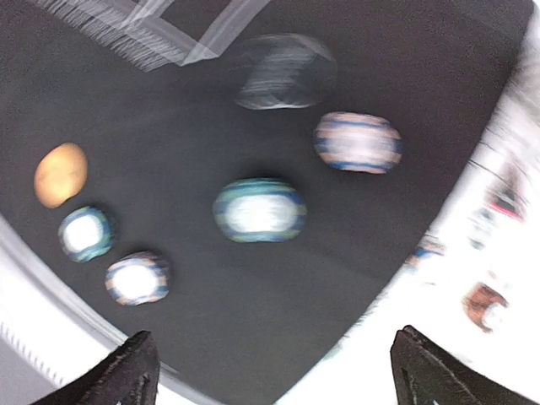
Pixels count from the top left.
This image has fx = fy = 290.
Determine the physical width of the blue disc at x=256, y=210.
Options: 43 millimeters | 23 millimeters | 81 millimeters
43 millimeters

Quick one: depth of the blue disc at x=256, y=210?
Options: 196 millimeters | 275 millimeters
196 millimeters

How long is it, the blue disc at x=256, y=210?
Options: 145 millimeters | 72 millimeters
72 millimeters

Work out how far the orange big-blind disc at x=62, y=170 is from the blue disc at x=256, y=210.
Options: 271 millimeters | 183 millimeters
183 millimeters

How far off is the orange big-blind disc at x=62, y=170 from whoever took this picture?
Options: 138 millimeters | 213 millimeters
213 millimeters

